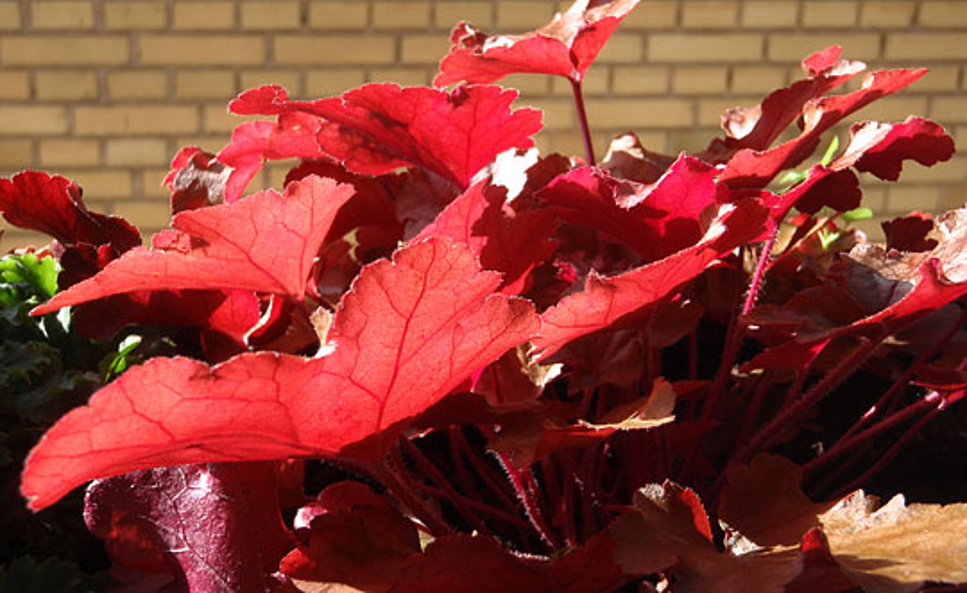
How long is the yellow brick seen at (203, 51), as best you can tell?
0.2 m
